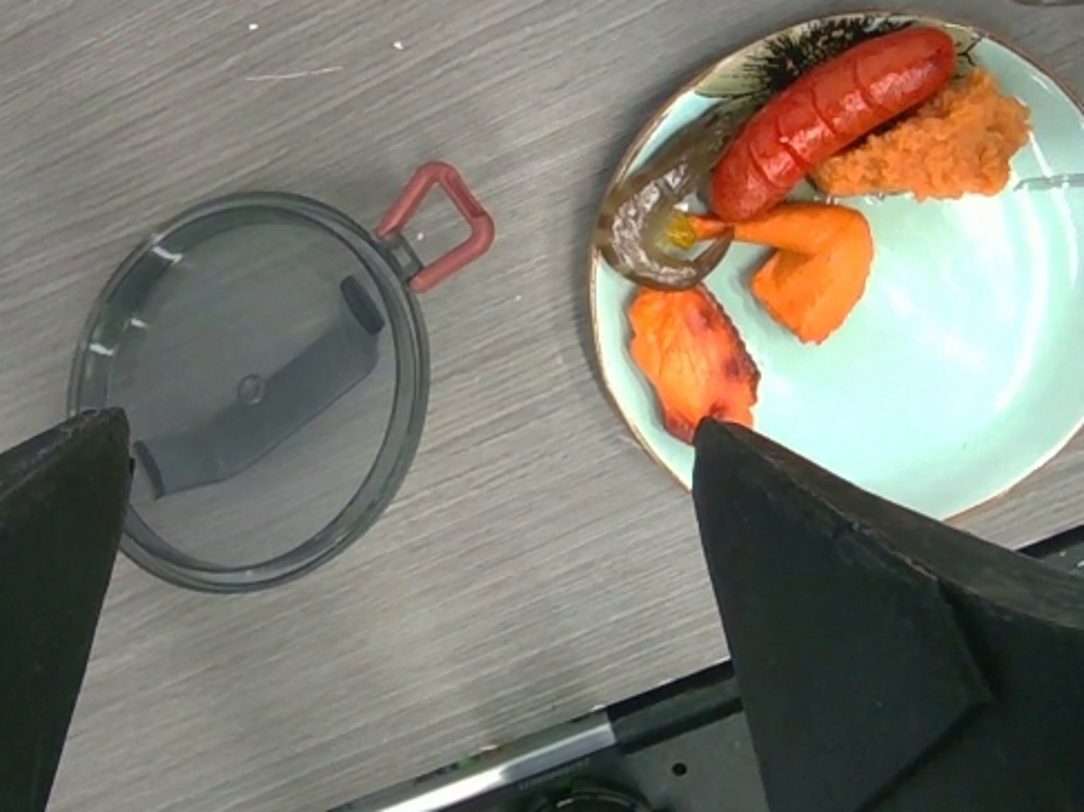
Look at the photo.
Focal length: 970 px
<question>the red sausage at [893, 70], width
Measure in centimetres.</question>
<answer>Best guess: 2.9 centimetres.</answer>
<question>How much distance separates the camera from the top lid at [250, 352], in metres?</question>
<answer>It's 0.389 metres away.</answer>
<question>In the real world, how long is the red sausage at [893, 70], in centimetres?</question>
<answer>I make the red sausage at [893, 70] about 9.2 centimetres.</answer>
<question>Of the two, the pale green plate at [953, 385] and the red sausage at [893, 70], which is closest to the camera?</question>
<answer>The red sausage, it seems.</answer>
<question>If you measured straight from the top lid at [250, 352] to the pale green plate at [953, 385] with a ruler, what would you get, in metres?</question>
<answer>Approximately 0.277 metres.</answer>
